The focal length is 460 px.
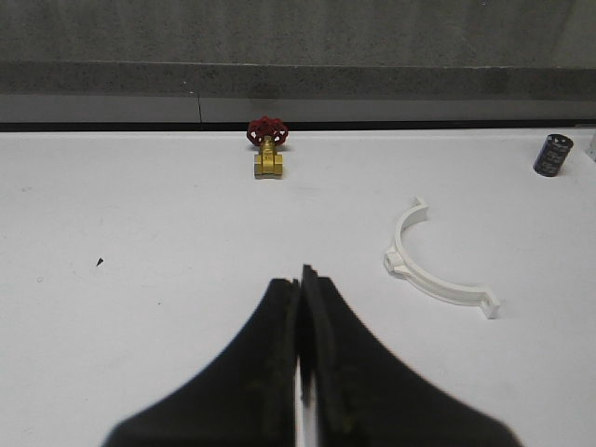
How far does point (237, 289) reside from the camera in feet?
1.379

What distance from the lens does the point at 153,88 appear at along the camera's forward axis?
566 mm

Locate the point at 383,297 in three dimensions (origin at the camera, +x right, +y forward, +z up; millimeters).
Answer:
(78, 422, -87)

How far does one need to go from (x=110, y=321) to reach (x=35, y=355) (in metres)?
0.058

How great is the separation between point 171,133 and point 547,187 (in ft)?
1.565

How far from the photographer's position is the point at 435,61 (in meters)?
0.584

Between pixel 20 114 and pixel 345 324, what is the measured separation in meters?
0.623

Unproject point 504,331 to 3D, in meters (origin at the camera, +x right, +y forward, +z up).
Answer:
(0.178, 0.399, -0.112)

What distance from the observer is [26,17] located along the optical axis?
589mm

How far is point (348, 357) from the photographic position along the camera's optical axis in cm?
8.0

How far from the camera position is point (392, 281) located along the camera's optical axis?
17.19 inches

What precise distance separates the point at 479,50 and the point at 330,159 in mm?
253

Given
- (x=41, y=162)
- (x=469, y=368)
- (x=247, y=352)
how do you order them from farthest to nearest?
(x=41, y=162)
(x=469, y=368)
(x=247, y=352)

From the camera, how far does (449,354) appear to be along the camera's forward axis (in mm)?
381

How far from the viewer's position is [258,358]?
80 mm

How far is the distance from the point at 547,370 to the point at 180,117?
49.6 cm

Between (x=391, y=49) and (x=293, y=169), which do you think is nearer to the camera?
(x=293, y=169)

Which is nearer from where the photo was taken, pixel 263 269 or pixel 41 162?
pixel 263 269

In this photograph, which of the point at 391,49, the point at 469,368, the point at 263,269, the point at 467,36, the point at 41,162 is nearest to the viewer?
the point at 469,368

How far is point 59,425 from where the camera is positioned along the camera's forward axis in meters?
0.323

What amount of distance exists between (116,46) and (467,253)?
47.9 centimetres

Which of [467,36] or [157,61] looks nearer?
[157,61]

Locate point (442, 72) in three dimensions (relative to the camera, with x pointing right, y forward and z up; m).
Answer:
(0.181, 0.579, 0.165)
